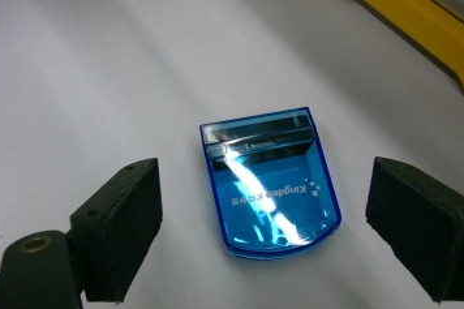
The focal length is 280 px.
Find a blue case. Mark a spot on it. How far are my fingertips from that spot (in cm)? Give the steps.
Where the fingertips would meet: at (262, 177), depth ≈ 11.2 cm
Blue case: at (266, 184), depth ≈ 11.4 cm
Forward = object depth - fingertip depth = 11.4 - 11.2 = 0.2 cm
Right of the fingertips ≈ 0.2 cm
Down from the fingertips ≈ 0.3 cm
Total distance = √(forward² + right² + down²) = √(0.2² + 0.2² + 0.3²) = 0.4 cm
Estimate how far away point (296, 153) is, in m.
0.118
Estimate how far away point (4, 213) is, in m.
0.127
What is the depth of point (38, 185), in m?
0.132
